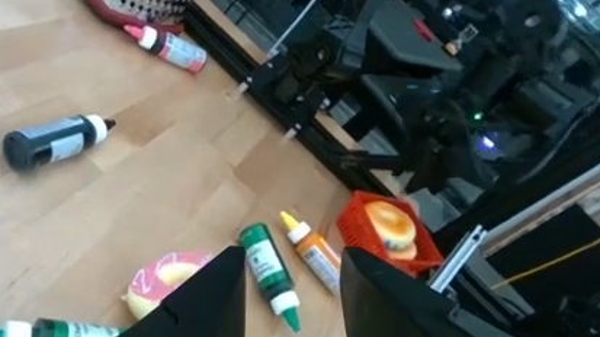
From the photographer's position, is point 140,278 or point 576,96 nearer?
point 140,278

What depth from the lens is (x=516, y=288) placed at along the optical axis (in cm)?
357.6

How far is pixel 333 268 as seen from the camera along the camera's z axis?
22.23 inches

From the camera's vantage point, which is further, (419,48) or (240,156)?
(419,48)

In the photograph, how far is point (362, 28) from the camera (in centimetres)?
71.5

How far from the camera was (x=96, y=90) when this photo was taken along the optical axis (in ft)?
1.680

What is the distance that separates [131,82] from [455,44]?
1155 millimetres

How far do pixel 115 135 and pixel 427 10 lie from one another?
46.48 inches

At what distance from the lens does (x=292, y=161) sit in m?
0.726

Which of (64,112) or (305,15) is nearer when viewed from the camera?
(64,112)

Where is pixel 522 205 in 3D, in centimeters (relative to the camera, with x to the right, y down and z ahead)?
(33.0, 5.6, 74.0)

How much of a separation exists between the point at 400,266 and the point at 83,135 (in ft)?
1.445

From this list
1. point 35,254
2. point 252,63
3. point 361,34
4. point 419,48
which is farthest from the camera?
point 419,48

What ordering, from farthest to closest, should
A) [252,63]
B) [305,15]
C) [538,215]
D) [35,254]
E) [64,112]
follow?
[538,215] → [305,15] → [252,63] → [64,112] → [35,254]

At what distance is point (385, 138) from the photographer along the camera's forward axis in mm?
1044

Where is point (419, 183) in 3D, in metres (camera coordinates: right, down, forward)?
(0.161, 0.022, 0.667)

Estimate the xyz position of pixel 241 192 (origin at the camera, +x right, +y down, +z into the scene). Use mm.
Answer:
(-74, 30, 585)

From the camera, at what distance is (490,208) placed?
0.764 meters

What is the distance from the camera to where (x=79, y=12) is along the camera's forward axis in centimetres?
58.5

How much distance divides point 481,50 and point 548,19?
0.265 feet

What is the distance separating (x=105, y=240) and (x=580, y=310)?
727 mm

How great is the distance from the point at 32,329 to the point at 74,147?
0.179 m

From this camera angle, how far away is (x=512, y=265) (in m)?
3.572
